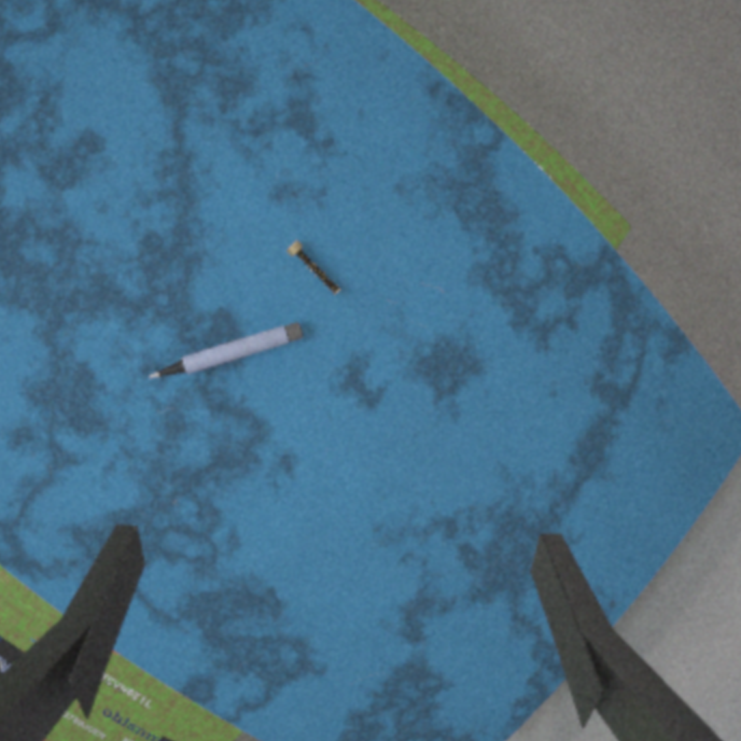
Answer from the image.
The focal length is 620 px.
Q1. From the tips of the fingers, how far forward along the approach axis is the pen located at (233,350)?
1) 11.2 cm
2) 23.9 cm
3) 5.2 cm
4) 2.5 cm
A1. 2

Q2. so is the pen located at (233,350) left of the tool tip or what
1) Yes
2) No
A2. 1

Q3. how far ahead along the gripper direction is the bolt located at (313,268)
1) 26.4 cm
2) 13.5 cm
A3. 1

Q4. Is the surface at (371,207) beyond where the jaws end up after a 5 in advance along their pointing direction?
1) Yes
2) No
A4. 1

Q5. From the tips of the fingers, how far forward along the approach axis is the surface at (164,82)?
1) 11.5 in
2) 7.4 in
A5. 1

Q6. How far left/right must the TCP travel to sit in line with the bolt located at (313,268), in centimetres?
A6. left by 1.8 cm

